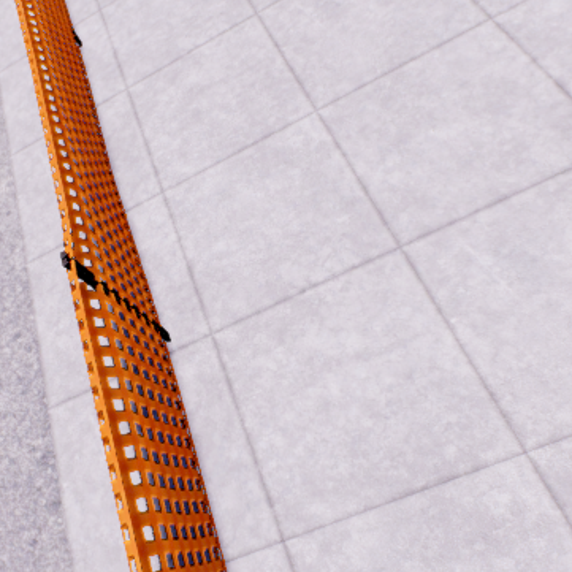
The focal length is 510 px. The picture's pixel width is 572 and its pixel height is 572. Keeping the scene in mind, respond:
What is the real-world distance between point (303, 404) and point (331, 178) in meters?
1.51

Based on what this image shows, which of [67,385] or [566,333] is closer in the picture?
[566,333]

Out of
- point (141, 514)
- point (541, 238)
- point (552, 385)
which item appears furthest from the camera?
point (541, 238)

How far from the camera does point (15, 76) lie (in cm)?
483

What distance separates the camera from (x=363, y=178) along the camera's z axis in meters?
3.40

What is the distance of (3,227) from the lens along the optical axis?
13.8 ft

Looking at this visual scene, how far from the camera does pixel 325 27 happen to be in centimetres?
403

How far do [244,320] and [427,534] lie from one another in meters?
1.49

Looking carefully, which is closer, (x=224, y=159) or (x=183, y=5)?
(x=224, y=159)

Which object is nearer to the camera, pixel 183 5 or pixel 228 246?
pixel 228 246

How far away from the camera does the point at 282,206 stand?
3455mm

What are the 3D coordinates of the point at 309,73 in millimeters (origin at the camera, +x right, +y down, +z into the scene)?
(147, -1564, 3882)

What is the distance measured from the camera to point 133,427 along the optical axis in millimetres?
2108

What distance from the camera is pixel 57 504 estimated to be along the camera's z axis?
3.08 meters

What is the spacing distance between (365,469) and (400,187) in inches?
67.1

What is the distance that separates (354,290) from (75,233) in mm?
1623

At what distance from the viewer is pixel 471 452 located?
2.62 m

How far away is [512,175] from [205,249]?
1.90 m

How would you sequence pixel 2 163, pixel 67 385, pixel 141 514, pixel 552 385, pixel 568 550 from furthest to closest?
pixel 2 163 > pixel 67 385 > pixel 552 385 > pixel 568 550 > pixel 141 514

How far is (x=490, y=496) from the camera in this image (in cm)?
252

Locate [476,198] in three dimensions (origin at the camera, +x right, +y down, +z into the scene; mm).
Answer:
(1071, -498, 3172)

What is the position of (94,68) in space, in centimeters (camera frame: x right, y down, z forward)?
(-179, -201, 456)

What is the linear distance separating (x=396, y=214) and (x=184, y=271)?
4.62ft
